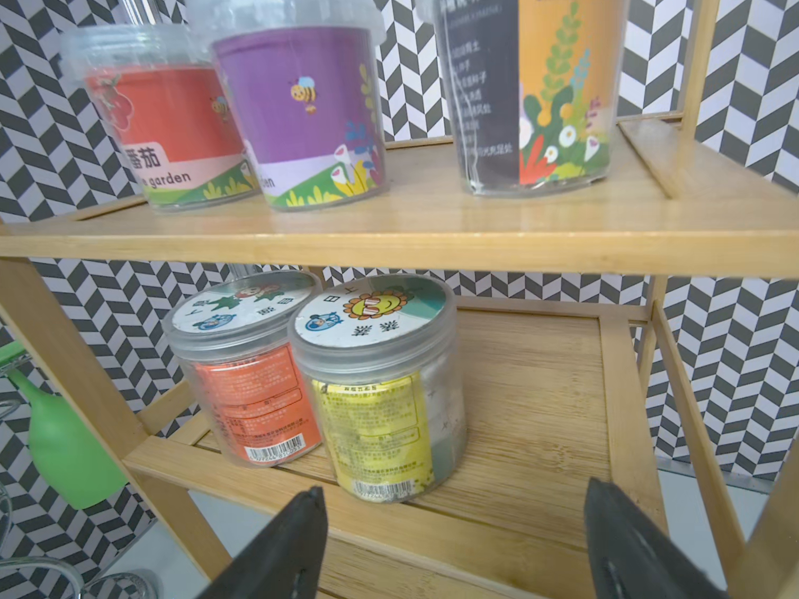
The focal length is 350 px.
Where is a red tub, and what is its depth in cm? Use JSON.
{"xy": [156, 128], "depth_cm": 15.1}
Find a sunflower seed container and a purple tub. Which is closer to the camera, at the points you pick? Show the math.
Sunflower seed container: at (376, 399), depth ≈ 15.5 cm
Purple tub: at (299, 113), depth ≈ 11.9 cm
Compare the depths: 11.9 < 15.5
Closer to the camera: purple tub
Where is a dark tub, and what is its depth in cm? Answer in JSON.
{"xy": [531, 74], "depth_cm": 9.4}
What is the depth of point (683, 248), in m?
0.069
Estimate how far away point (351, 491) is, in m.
0.182
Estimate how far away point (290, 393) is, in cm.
19.7
